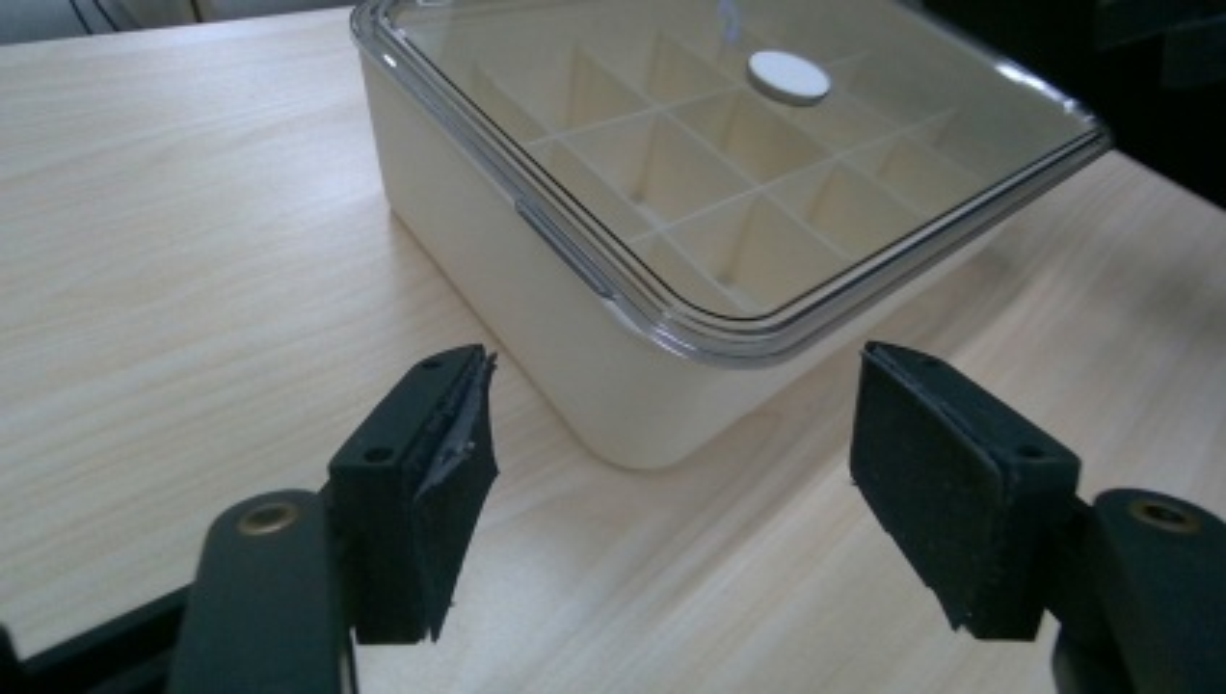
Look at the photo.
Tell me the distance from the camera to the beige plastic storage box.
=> 30.4 cm
